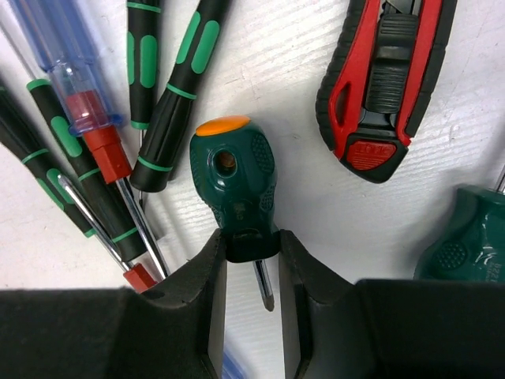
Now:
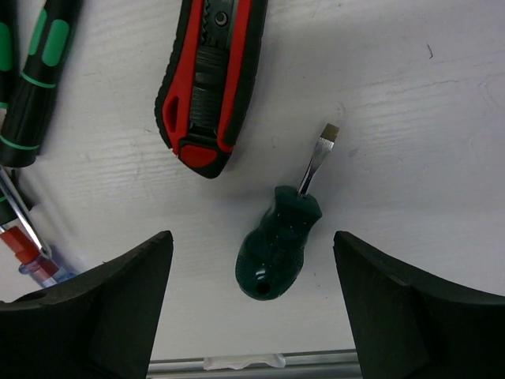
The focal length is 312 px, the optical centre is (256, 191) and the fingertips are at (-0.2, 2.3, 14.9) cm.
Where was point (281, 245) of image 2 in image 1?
[494, 259]
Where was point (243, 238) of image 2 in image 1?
[416, 258]
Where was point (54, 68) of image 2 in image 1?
[199, 77]
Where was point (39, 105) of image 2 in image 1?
[182, 118]
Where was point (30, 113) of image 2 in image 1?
[172, 128]
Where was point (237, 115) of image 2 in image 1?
[423, 96]
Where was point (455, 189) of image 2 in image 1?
out of view
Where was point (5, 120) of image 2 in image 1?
[146, 139]
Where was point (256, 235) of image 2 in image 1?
[444, 250]
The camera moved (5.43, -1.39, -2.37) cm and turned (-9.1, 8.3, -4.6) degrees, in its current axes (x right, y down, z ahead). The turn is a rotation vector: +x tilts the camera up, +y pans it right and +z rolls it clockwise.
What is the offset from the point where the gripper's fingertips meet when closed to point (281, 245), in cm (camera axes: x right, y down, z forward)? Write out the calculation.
Same point in image 1: (494, 259)
Lens distortion: small
With the camera's turn undone = (494, 259) rotated by (9.1, -8.3, 4.6) degrees = (421, 220)
Disparity in x = 421 − 281 = 140 px
Pixels from centre = 421 − 256 = 165 px
Depth = (focal length × move right − pixels from centre × move ahead) ÷ disparity = (312 × 5.43 − 165 × (-2.37)) ÷ 140 = (1694.16 − (-391.05)) ÷ 140 = 2085.21 ÷ 140 = 14.9 cm
Right of the camera = (x − centre x) × depth ÷ focal length = (281 − 256) × 14.9 ÷ 312 = 1.2 cm
Down from the camera = (y − centre y) × depth ÷ focal length = (245 − 191) × 14.9 ÷ 312 = 2.6 cm
Offset = (right, down, depth) − fingertips = (1.2, 2.6, 14.9) − (-0.2, 2.3, 14.9) = (1.4, 0.3, 0.0) cm
Would the fingertips close on that exact spot? yes
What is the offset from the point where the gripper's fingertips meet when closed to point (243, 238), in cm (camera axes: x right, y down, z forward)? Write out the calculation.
Same point in image 1: (416, 258)
Lens distortion: small
With the camera's turn undone = (416, 258) rotated by (9.1, -8.3, 4.6) degrees = (356, 215)
Disparity in x = 356 − 243 = 113 px
Pixels from centre = 356 − 256 = 100 px
Depth = (focal length × move right − pixels from centre × move ahead) ÷ disparity = (312 × 5.43 − 100 × (-2.37)) ÷ 113 = (1694.16 − (-237)) ÷ 113 = 1931.16 ÷ 113 = 17.1 cm
Right of the camera = (x − centre x) × depth ÷ focal length = (243 − 256) × 17.1 ÷ 312 = -0.7 cm
Down from the camera = (y − centre y) × depth ÷ focal length = (238 − 191) × 17.1 ÷ 312 = 2.6 cm
Offset = (right, down, depth) − fingertips = (-0.7, 2.6, 17.1) − (-0.2, 2.3, 14.9) = (-0.5, 0.3, 2.2) cm
Would the fingertips close on that exact spot? no
